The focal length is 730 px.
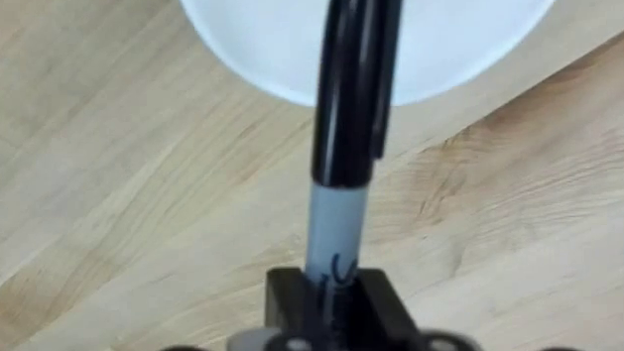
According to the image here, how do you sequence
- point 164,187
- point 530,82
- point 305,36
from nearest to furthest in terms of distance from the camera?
point 305,36 < point 530,82 < point 164,187

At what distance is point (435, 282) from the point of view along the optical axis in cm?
41.1

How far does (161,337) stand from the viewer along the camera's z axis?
0.451 metres

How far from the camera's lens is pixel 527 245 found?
1.280 ft

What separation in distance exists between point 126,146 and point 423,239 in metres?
0.159

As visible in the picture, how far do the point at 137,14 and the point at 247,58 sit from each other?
0.405 feet

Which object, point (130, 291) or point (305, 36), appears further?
point (130, 291)

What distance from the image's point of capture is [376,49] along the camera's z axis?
146 millimetres

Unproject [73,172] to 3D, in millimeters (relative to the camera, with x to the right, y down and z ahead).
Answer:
(-119, -2, 354)

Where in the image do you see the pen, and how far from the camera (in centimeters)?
[344, 82], 14.8 centimeters

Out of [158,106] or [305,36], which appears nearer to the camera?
[305,36]

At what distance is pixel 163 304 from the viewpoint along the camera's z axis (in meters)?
0.427

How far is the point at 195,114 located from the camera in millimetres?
330

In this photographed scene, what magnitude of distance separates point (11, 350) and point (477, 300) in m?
0.302

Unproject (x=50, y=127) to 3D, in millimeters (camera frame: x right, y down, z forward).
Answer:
(-124, -23, 335)

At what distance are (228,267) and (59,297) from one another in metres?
0.112

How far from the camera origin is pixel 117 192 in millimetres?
364

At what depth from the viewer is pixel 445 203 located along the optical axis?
1.215 ft
